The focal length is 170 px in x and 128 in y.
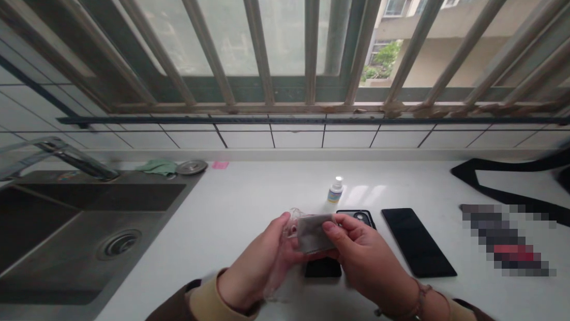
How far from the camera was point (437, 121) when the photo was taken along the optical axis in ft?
1.338

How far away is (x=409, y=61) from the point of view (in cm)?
33.3

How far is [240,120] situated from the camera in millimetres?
465

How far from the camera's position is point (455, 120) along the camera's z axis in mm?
402

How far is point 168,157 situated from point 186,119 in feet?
0.639

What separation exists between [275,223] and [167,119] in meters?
0.468

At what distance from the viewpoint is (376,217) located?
343mm

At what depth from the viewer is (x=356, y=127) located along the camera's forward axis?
44.9 cm

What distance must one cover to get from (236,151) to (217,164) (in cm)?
8.8

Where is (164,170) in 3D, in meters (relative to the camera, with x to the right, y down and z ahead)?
(-0.357, 0.043, 0.540)

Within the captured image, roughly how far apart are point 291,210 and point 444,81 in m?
0.498

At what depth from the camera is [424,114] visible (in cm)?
39.5

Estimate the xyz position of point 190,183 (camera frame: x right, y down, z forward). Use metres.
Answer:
(-0.262, 0.089, 0.493)

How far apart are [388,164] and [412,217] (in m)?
0.216

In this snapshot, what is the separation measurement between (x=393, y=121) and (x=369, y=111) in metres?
0.082

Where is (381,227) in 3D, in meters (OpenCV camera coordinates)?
(0.208, 0.192, 0.323)

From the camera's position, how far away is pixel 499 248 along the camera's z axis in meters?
0.269

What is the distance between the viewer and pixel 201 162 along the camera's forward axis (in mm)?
559
